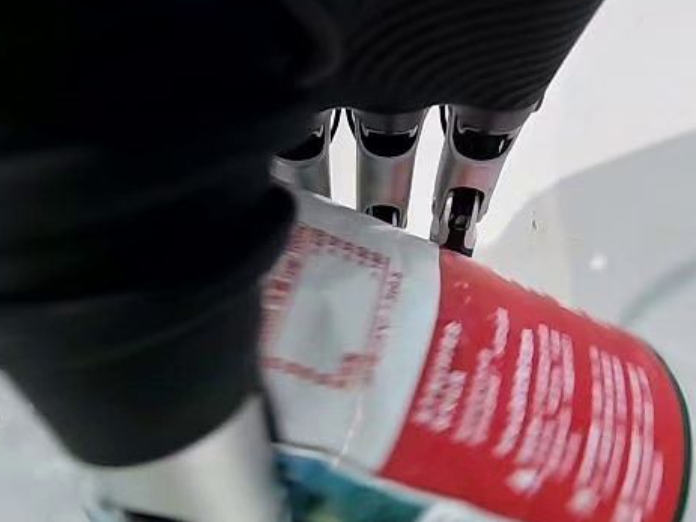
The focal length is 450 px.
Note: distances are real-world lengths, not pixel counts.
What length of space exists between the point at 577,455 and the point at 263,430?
0.177ft

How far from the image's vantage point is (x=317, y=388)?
0.07 meters

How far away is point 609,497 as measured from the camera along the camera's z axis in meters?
0.08

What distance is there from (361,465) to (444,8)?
69 millimetres

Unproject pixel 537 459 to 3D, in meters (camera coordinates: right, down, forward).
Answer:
(0.032, 0.034, 0.077)

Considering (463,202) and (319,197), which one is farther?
(463,202)

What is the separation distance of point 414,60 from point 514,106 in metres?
0.03

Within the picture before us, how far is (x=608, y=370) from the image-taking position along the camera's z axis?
0.09 m

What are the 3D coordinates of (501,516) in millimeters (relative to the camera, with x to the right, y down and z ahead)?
(26, 43, 76)

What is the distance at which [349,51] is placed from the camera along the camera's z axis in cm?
6.8

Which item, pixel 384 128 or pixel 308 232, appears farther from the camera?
pixel 384 128

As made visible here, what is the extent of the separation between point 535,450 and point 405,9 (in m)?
0.07

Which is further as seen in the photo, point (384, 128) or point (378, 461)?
point (384, 128)

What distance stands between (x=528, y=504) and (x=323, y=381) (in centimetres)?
4.1

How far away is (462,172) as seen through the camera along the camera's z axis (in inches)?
4.88

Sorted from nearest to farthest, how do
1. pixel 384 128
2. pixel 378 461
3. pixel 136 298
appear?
pixel 136 298
pixel 378 461
pixel 384 128

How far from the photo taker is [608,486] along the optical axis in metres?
0.08

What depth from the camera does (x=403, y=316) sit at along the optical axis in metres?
0.08

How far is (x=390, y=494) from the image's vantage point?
0.07 metres

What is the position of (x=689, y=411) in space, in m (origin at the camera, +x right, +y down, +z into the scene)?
(0.067, 0.030, 0.088)

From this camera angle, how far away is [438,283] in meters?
0.08

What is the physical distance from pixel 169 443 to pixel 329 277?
3.5 centimetres

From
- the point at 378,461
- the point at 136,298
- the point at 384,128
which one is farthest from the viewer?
the point at 384,128
